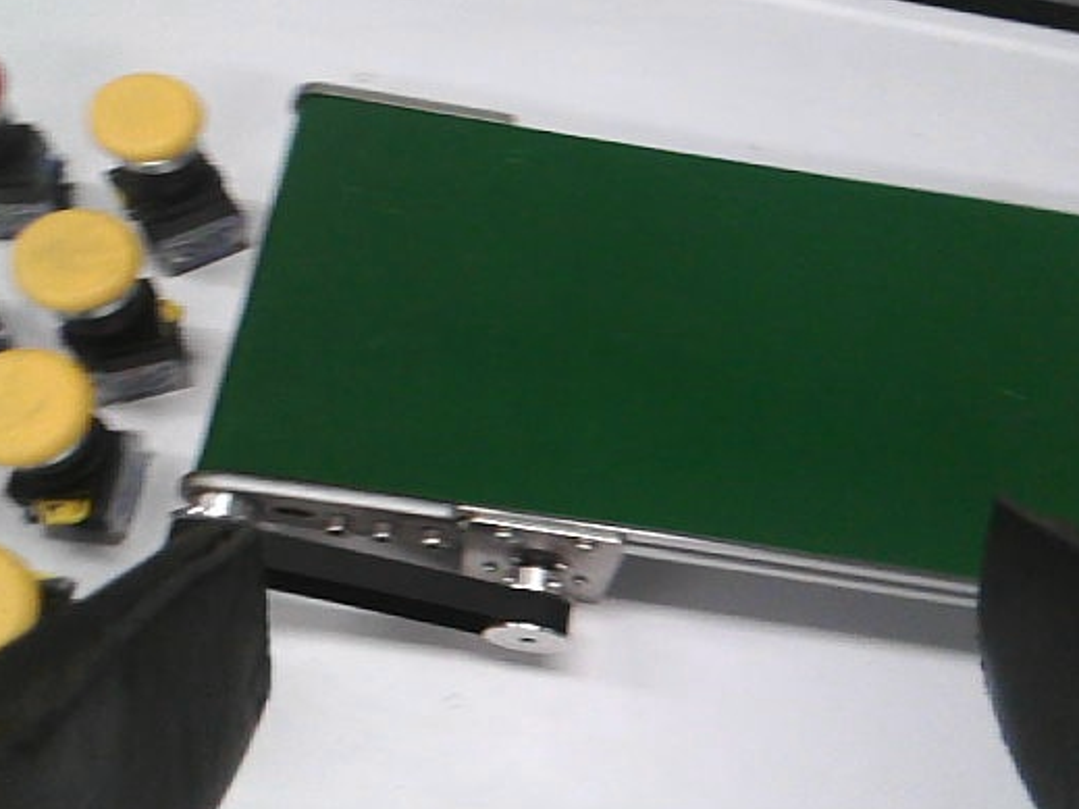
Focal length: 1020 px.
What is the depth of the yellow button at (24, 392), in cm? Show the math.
Actual size ≈ 3.5 cm
Edges: (24, 350), (24, 466)
Size in the image = 466 - 350 = 116 px
Distance from the camera = focal length * actual size / size in the image = 1020 * 3.5 / 116 = 30.8 cm
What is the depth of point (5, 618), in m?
0.27
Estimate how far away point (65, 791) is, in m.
0.07
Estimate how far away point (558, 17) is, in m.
0.50
